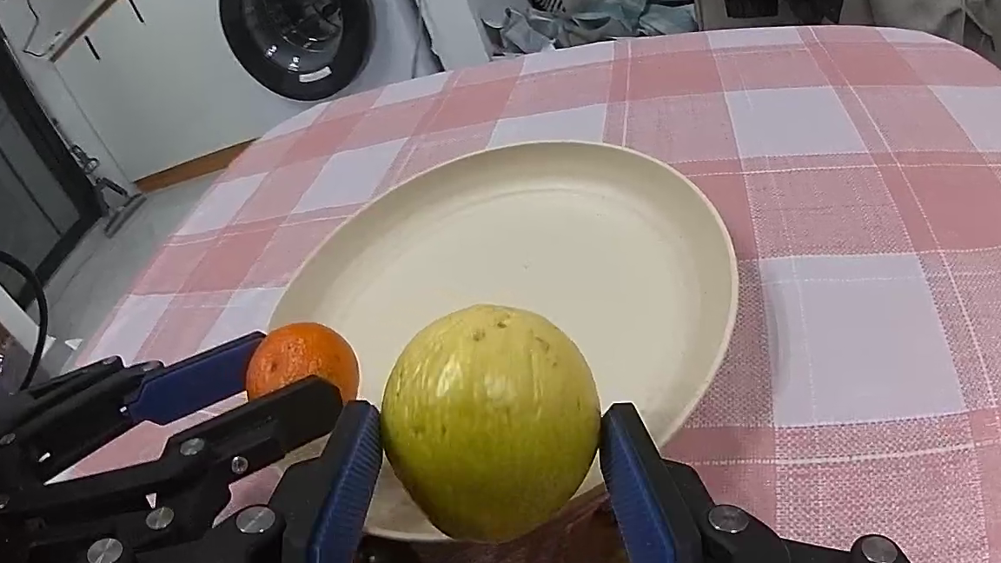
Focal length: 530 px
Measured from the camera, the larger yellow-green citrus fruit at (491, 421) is 102 millimetres away.
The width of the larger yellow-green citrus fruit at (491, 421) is 48 millimetres.
